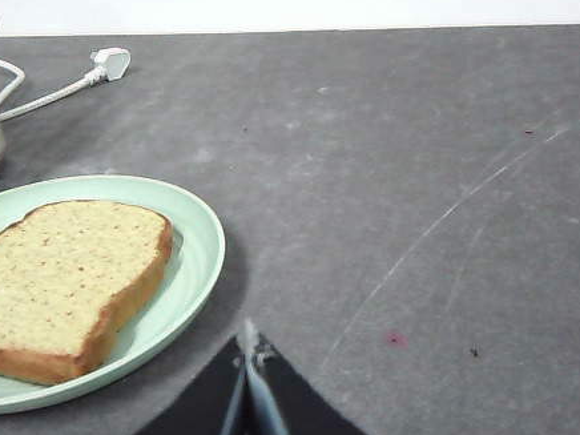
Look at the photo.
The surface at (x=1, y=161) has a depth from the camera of 0.447 m.
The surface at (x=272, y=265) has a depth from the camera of 0.353 m.
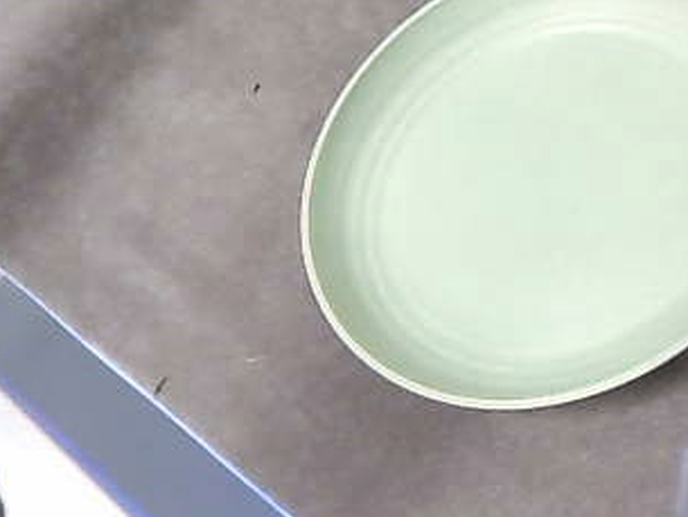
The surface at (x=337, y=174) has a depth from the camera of 0.442 m.
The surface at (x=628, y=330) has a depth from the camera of 0.363 m.
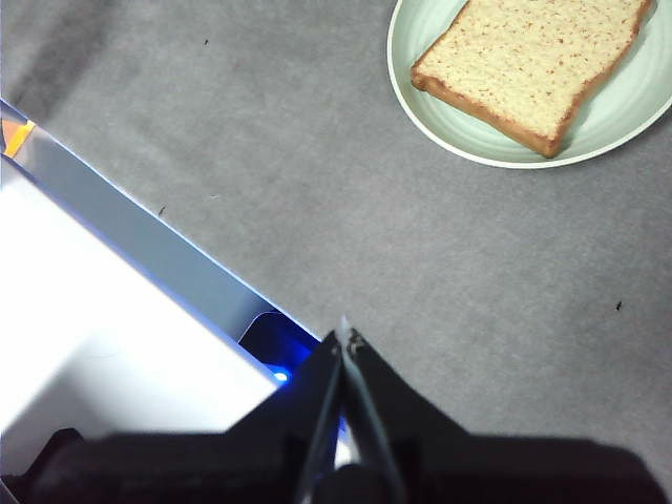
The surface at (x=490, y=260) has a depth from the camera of 0.321 m.
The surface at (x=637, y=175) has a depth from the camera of 0.307 m.
